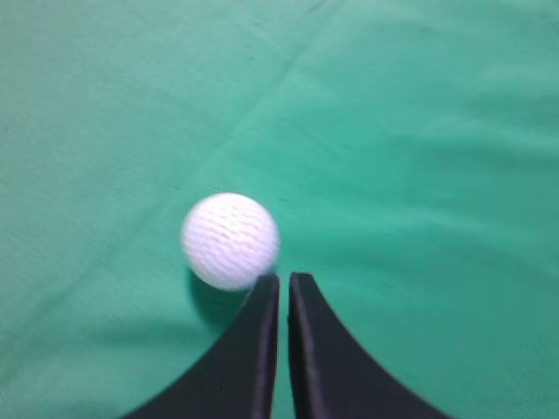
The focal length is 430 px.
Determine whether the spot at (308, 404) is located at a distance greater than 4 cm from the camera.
yes
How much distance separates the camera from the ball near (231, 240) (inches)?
about 6.5 in
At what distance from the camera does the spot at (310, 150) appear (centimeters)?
about 21.5 cm
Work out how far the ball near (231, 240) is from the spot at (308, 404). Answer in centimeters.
about 10.1 cm
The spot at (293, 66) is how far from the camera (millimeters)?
about 219 mm
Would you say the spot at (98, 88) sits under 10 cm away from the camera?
no
